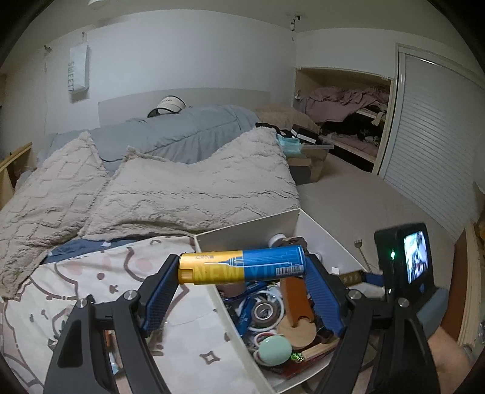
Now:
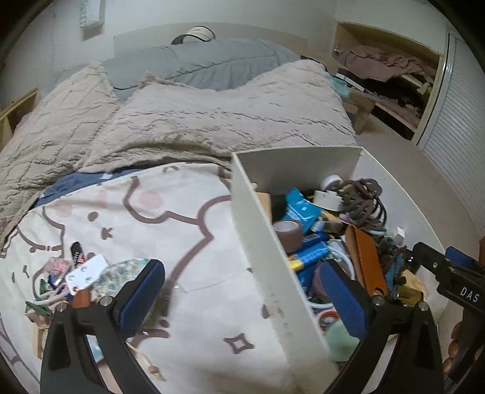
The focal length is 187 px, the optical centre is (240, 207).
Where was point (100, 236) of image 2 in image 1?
[109, 291]
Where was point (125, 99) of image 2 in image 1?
[112, 173]
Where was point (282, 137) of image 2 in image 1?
[234, 211]
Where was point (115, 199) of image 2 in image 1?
[117, 264]
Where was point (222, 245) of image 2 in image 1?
[195, 295]
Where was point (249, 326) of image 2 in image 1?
[216, 346]
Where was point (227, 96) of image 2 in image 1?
[195, 172]
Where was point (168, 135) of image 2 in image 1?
[151, 216]
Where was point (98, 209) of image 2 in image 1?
[104, 271]
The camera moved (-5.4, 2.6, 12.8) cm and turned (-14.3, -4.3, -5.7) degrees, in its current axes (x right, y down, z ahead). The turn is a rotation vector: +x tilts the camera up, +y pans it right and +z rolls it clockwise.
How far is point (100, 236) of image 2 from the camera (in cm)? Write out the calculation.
Match in image 1: (109, 291)
Lens distortion: too large to triangulate
Estimated depth ~ 24.9 cm
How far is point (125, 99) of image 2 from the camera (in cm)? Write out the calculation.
Match in image 1: (112, 173)
Lens distortion: too large to triangulate
Estimated depth ~ 47.8 cm
